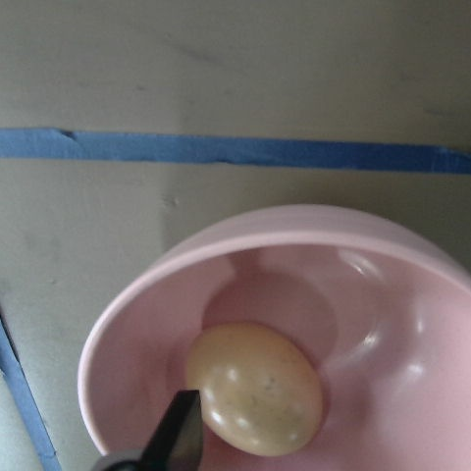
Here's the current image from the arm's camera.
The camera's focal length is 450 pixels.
- how much further forward from the gripper tips to the bowl at x=400, y=334
- Close to 1.4 centimetres.
- Check the distance from my fingertips to the egg at x=259, y=387.
- Around 2.7 centimetres, I'd say.
- What's the vertical misalignment between the gripper heading and the bowl at x=400, y=334, seen in the wrist cam?
- 1.9 centimetres up relative to the gripper axis.
- Lateral shift needed to align the end effector with the bowl at x=400, y=334?
- 2.6 centimetres to the right, roughly.
